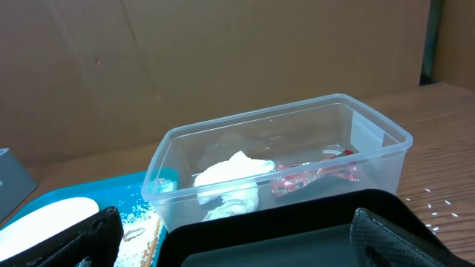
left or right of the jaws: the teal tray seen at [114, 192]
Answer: left
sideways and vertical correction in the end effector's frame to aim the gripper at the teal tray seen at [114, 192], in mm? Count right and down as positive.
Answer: (-231, 221)
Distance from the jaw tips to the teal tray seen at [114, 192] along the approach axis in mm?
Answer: 293
